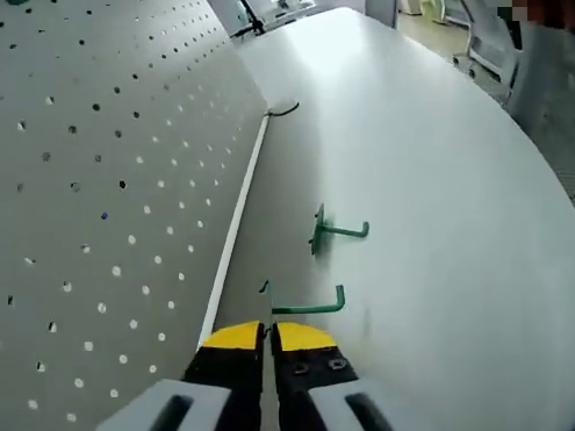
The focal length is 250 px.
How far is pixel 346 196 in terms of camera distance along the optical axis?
22.6cm

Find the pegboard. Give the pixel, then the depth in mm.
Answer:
[62,202], 91 mm

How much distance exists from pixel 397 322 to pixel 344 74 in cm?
43.3

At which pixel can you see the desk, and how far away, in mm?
[445, 225], 166 mm

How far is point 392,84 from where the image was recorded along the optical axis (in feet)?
1.058

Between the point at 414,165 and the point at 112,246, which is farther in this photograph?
the point at 414,165

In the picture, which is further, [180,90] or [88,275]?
[180,90]

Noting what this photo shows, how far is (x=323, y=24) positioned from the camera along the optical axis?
2.952 ft

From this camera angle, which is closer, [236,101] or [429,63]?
[236,101]

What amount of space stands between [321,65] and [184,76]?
39.6 cm

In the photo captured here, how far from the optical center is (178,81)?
0.196m

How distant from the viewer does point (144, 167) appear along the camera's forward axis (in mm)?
154

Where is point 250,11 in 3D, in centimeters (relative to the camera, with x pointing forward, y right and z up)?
(146.9, -25.6, 165.5)

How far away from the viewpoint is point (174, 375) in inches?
5.55

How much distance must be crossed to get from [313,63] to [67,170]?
23.10 inches

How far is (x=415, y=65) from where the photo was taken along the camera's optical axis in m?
0.339

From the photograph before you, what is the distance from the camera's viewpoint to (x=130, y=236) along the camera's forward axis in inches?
5.35

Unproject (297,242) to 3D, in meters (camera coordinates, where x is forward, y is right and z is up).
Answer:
(0.216, 0.009, -0.023)

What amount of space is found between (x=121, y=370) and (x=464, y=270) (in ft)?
0.774
